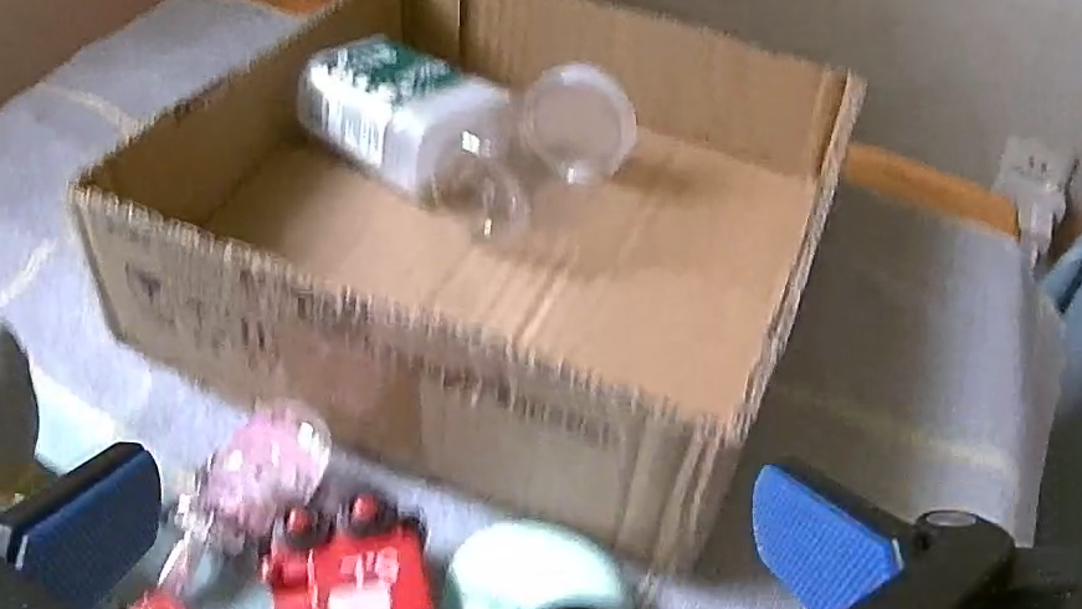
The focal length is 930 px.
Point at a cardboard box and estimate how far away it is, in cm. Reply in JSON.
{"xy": [654, 329], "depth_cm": 36.0}
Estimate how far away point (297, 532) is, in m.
0.273
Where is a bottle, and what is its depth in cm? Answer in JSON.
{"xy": [426, 127], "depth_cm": 38.9}
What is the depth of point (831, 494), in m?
0.113
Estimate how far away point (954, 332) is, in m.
0.380
